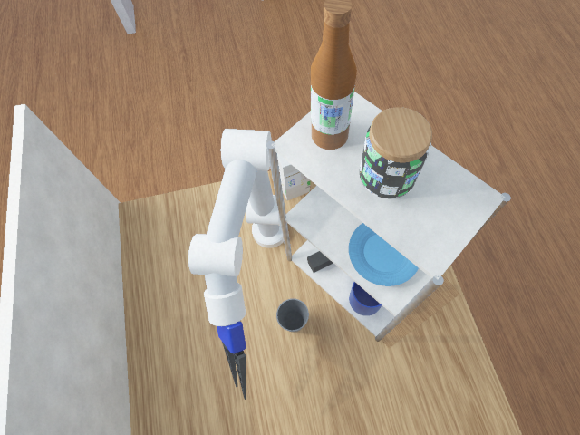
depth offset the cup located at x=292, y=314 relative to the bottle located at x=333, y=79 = 57.8 cm.
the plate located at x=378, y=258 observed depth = 82.7 cm.
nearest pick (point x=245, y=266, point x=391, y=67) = Point x=245, y=266.
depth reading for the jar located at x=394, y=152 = 48.7 cm.
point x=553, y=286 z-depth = 176.2 cm.
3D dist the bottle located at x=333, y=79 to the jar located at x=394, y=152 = 12.0 cm.
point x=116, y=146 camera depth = 221.6 cm.
